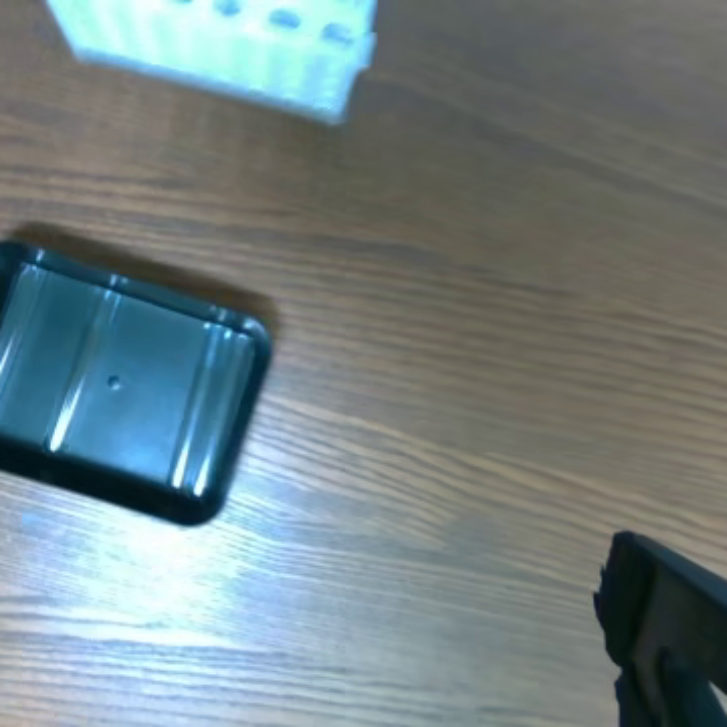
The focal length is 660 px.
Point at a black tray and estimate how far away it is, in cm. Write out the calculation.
Position in the image: (104, 372)
Opposite edges: (66, 488), (131, 280)
Apparent size = sqrt((131 - 66)^2 + (488 - 280)^2) = 218 px
True size: about 14.1 cm
Depth = focal length * true size / apparent size = 660 * 14.1 / 218 = 42.7 cm
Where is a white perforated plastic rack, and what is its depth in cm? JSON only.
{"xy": [269, 51], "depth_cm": 38.0}
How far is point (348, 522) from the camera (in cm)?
44.1
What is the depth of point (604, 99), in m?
0.454
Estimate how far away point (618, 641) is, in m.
0.092
